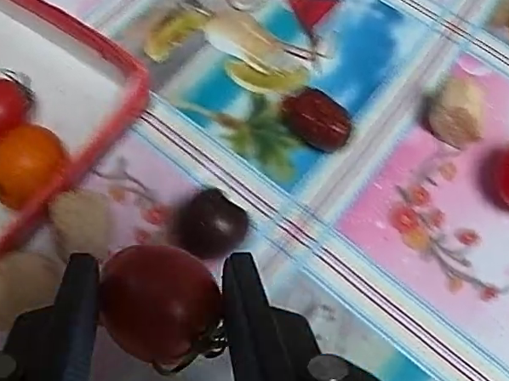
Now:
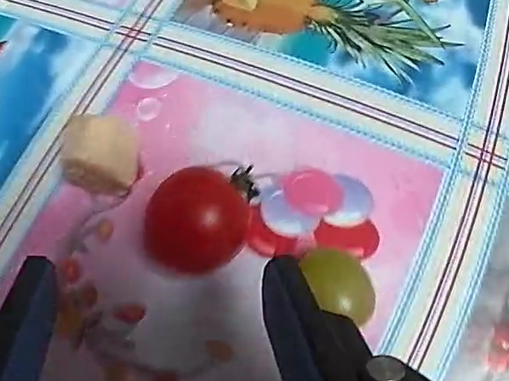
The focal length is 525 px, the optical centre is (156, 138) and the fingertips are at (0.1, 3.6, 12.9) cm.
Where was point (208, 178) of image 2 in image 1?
out of view
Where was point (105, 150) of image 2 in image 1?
[478, 108]
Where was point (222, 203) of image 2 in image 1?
out of view
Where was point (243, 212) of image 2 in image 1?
out of view
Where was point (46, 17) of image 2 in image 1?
out of view
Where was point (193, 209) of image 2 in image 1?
out of view
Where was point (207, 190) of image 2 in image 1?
out of view
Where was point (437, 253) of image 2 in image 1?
out of view
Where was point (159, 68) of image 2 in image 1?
[478, 61]
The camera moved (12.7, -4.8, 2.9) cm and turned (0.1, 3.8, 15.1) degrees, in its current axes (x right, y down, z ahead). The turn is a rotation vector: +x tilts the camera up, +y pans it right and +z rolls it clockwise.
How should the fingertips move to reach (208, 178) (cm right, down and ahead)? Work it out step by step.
In image 1: out of view, so can't triangulate
Depth ≈ 14.8 cm
Right of the camera = (x − centre x) × depth / focal length = (208 − 156) × 14.8 / 525 = 1.5 cm
Down from the camera = (y − centre y) × depth / focal length = (178 − 138) × 14.8 / 525 = 1.1 cm
From the fingertips = (right, down, depth) − fingertips = (1.5, 1.1, 14.8) − (0.1, 3.6, 12.9) = (1.4, -2.5, 1.9) cm
Between the fingers? no
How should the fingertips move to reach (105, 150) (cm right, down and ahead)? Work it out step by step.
In image 1: (478, 108)
Lens distortion: too large to triangulate
Depth ≈ 16.4 cm
Right of the camera = (x − centre x) × depth / focal length = (105 − 156) × 16.4 / 525 = -1.6 cm
Down from the camera = (y − centre y) × depth / focal length = (150 − 138) × 16.4 / 525 = 0.4 cm
From the fingertips = (right, down, depth) − fingertips = (-1.6, 0.4, 16.4) − (0.1, 3.6, 12.9) = (-1.7, -3.2, 3.5) cm
Between the fingers? no
